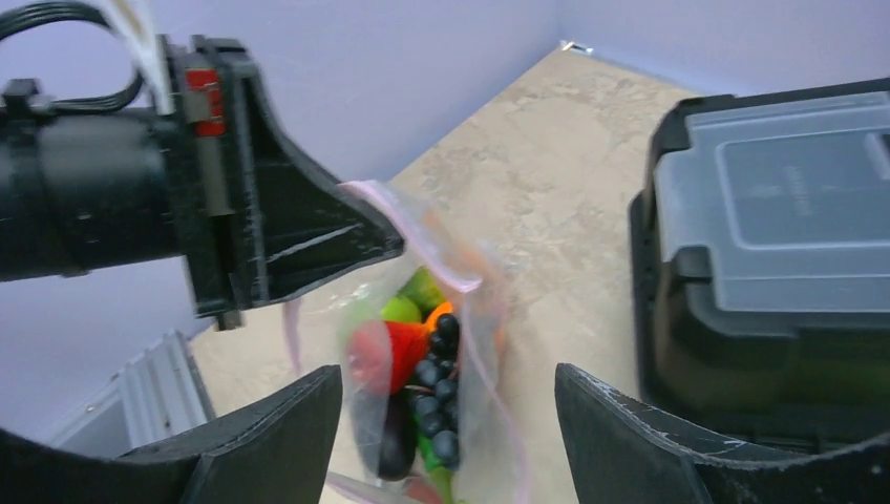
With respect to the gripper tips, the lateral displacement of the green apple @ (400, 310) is 1.7 in to the left.
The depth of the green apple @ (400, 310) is 16.4 in.
